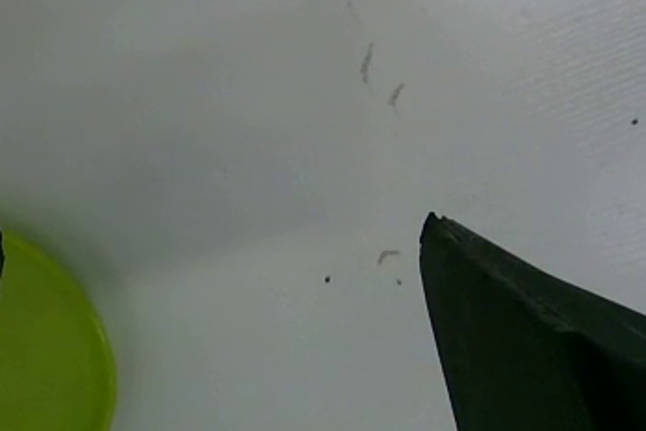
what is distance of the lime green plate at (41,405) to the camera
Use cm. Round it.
35 centimeters
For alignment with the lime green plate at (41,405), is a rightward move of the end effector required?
no
